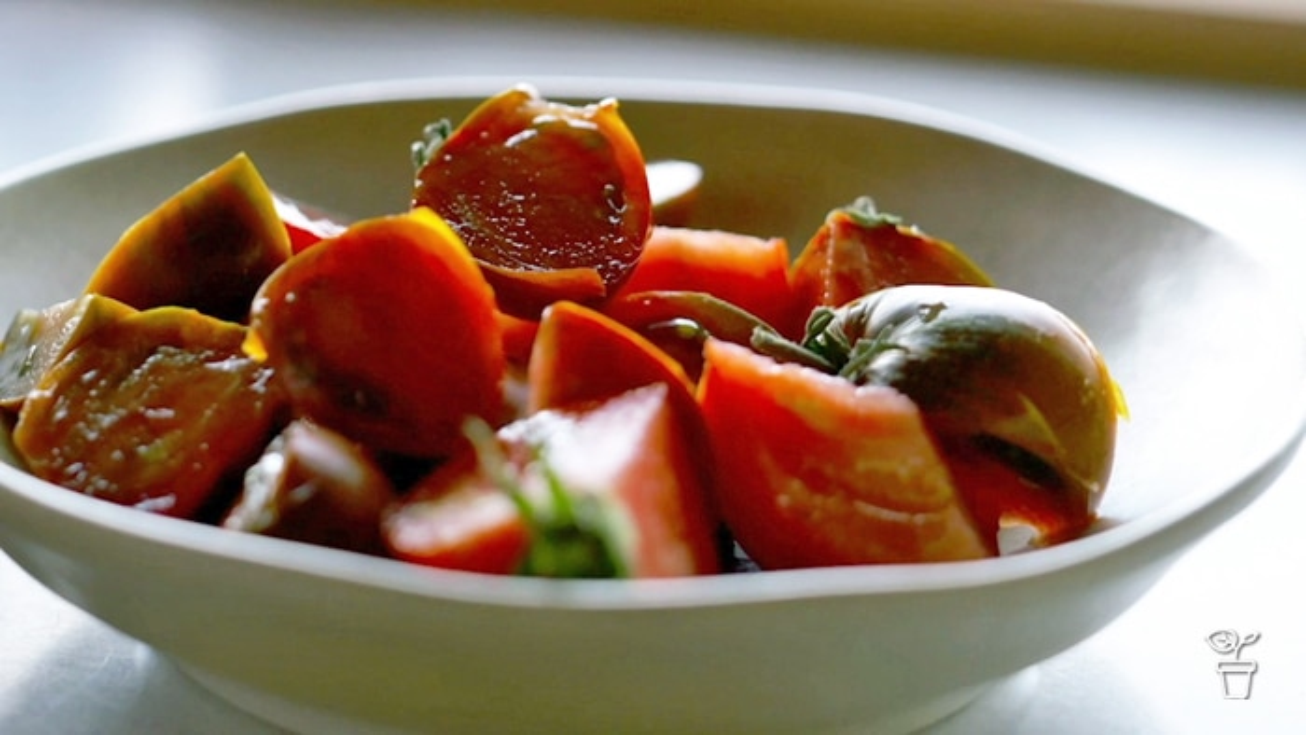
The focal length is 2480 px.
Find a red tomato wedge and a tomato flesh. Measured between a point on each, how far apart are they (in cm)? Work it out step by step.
Red tomato wedge: pixel (592, 478), depth ≈ 36.5 cm
Tomato flesh: pixel (827, 467), depth ≈ 38.3 cm
Offset across the image ≈ 3.6 cm
Depth offset = 38.3 - 36.5 = 1.8 cm
Straight-line distance = √(offset across the image² + depth offset²) = √(3.6² + 1.8²) = 4.0 cm
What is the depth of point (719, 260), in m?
0.47
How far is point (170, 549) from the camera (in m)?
0.35
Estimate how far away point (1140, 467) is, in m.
0.44
